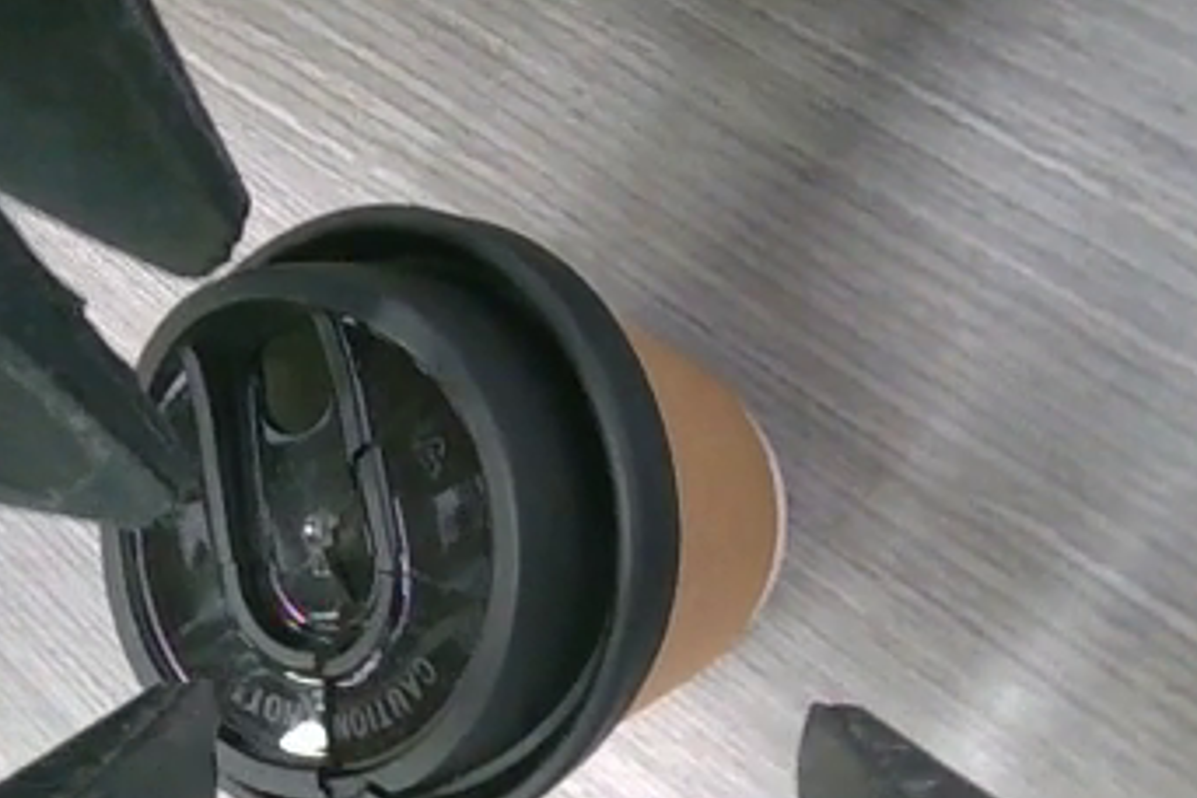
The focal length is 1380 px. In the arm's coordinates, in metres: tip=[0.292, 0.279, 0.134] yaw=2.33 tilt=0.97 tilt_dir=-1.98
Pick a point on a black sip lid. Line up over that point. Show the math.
Black sip lid: at (393, 568)
Spot straight below the gripper: (602, 712)
Offset right in the image ~ -0.022 m
Offset up in the image ~ 0.018 m
Image right, in the arm's axes = (cos(yaw), sin(yaw)) = (cos(2.33), sin(2.33)) = (-0.688, 0.725)
Image up, in the arm's axes = (-sin(yaw), cos(yaw)) = (-0.725, -0.688)
Move = offset right * image right + offset up * image up = -0.022 * (-0.688, 0.725) + 0.018 * (-0.725, -0.688) = (0.002, -0.028) m
Goal = tip + move = (0.292, 0.279) + (0.002, -0.028) = (0.294, 0.251) m
Length of the move = sqrt(0.002**2 + (-0.028)**2) = 0.028 m
Lined up already (within 0.02 m)? 0.028 >= 0.02, so no
